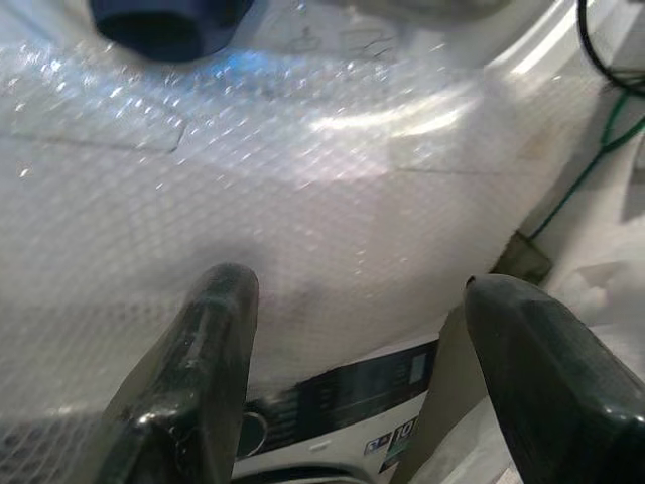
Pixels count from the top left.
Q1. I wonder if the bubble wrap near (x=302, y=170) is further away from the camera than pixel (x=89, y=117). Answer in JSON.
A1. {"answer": true}

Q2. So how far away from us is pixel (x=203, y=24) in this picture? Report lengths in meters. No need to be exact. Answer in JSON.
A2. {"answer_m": 0.18}

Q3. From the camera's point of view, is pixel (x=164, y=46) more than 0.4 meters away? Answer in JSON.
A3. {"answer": false}

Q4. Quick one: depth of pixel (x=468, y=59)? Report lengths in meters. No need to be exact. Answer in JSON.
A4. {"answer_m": 0.30}

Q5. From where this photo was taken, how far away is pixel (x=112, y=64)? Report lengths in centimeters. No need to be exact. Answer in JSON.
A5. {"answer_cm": 20}

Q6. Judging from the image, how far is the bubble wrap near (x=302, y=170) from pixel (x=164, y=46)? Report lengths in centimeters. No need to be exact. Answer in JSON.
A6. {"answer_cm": 10}

